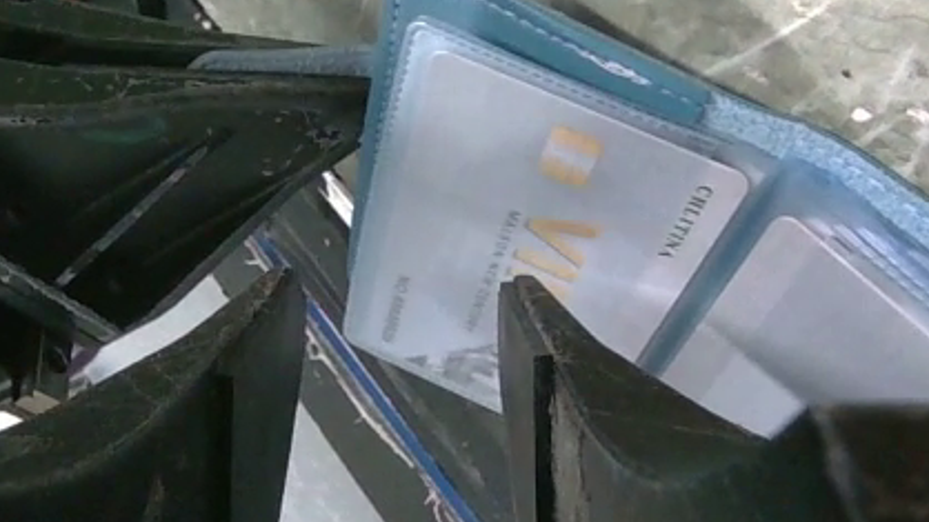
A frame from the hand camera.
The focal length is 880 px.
From the viewpoint of this photo, the white credit card at (x=514, y=172) is 150 mm away.
The sideways correction needed to align the end effector with the white credit card at (x=514, y=172) is 17 mm right.
